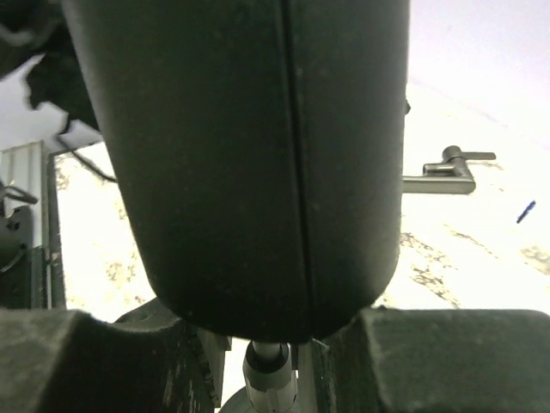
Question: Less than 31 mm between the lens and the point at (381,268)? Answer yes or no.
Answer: no

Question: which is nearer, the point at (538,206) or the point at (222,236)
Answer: the point at (222,236)

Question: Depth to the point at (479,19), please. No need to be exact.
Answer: 571 mm

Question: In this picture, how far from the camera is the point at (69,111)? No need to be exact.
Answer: 231 mm

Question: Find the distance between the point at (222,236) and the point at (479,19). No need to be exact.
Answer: 702 mm

